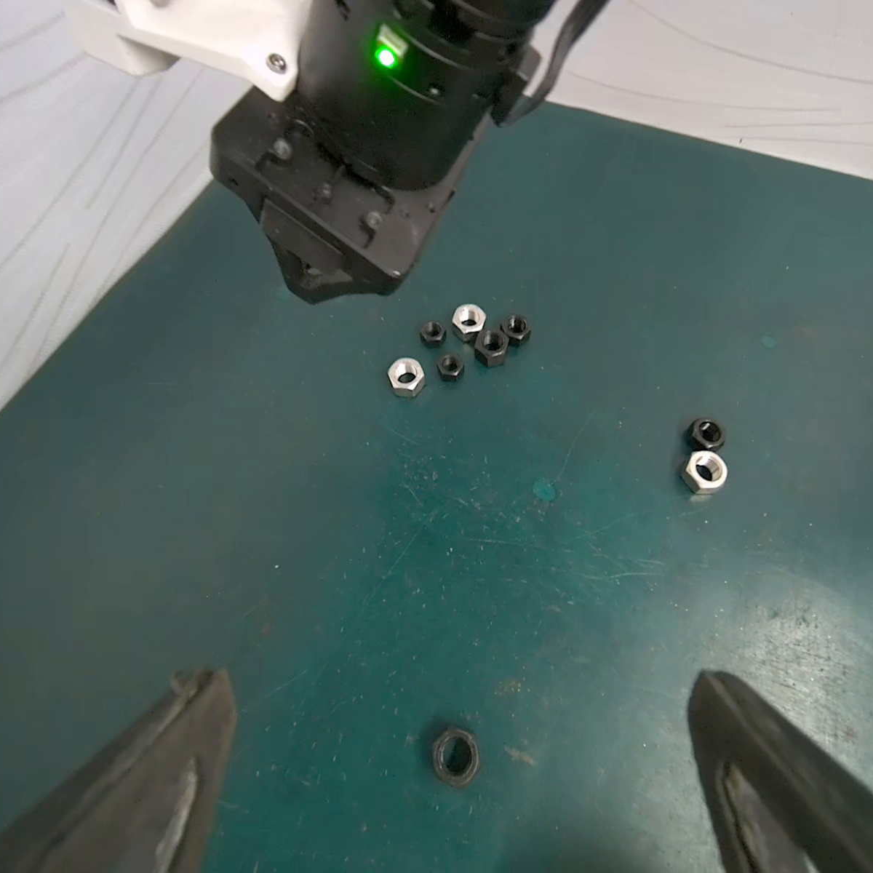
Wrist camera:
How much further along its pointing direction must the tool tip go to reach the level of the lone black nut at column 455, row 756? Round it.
approximately 0.09 meters
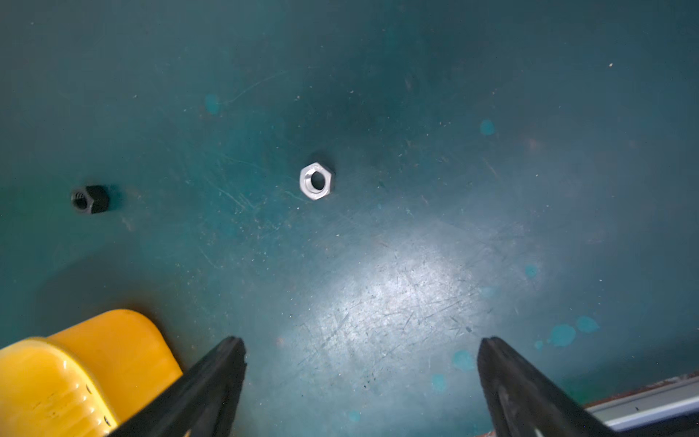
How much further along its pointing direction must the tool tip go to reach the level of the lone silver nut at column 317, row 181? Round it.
approximately 0.12 meters
